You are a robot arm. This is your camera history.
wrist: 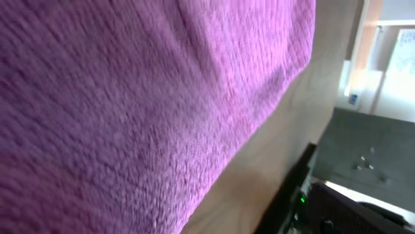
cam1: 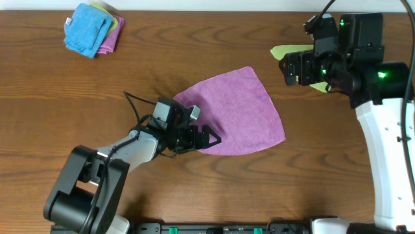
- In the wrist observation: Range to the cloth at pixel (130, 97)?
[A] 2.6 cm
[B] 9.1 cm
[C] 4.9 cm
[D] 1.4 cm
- [B]
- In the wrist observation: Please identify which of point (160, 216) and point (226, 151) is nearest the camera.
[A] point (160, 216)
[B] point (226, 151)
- [A]
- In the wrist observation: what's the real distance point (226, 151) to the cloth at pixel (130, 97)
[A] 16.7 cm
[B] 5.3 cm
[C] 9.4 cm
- [C]
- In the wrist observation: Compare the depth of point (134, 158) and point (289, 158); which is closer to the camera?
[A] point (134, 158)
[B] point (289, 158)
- [A]
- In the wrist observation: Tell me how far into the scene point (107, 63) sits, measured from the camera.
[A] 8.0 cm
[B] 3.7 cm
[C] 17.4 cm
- [A]
